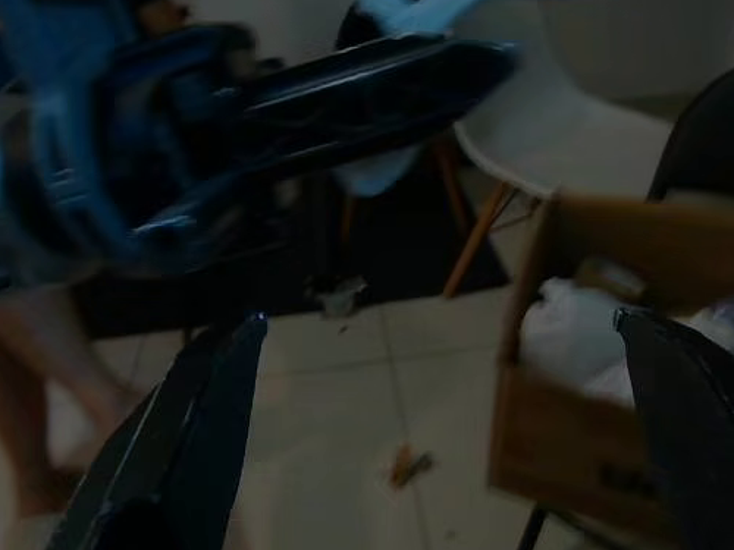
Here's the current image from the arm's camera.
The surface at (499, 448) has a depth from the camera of 53 cm.
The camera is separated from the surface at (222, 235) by 15 cm.
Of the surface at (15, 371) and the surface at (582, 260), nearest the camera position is the surface at (582, 260).
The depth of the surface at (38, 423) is 97 cm.
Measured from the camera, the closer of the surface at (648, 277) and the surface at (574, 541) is the surface at (648, 277).
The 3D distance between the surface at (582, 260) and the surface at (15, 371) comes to 83 cm.
